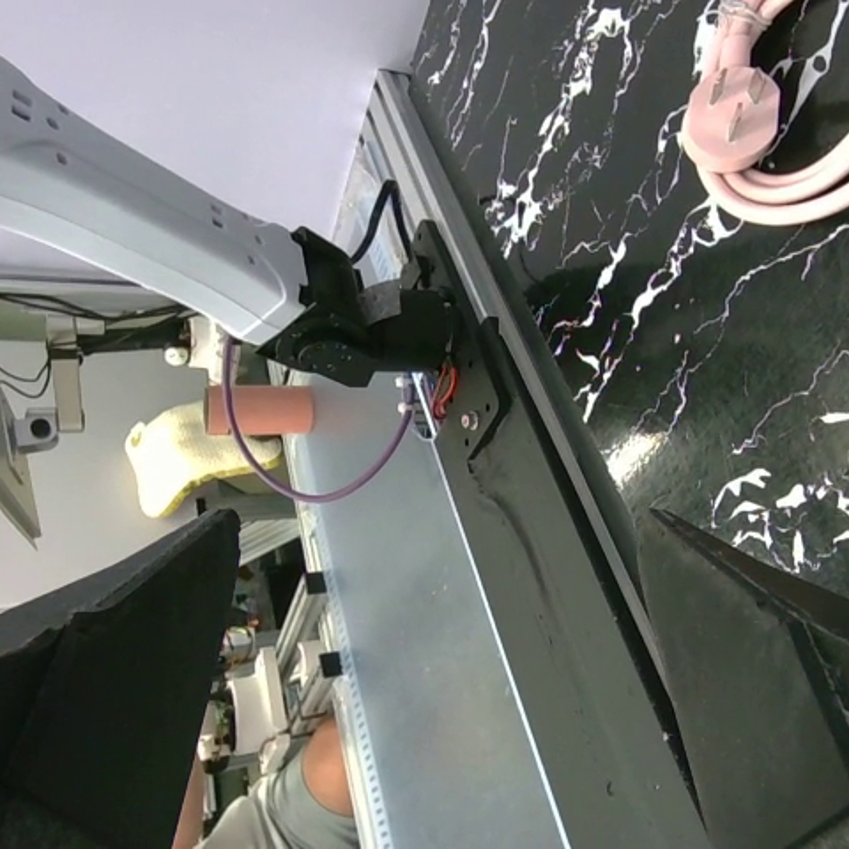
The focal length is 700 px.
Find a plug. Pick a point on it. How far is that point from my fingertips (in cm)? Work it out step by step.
Where the fingertips would meet: pixel (437, 522), depth: about 14.9 cm
Plug: pixel (734, 105), depth: about 26.5 cm
Ahead = object depth - fingertip depth = 26.5 - 14.9 = 11.6 cm
Right of the fingertips: about 11.4 cm
Down from the fingertips: about -14.6 cm
Distance = sqrt(ahead^2 + right^2 + down^2) = sqrt(11.6^2 + 11.4^2 + (-14.6)^2) = 21.9 cm
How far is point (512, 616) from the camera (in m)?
0.462
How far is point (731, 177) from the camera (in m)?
0.279
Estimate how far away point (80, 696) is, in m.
0.084
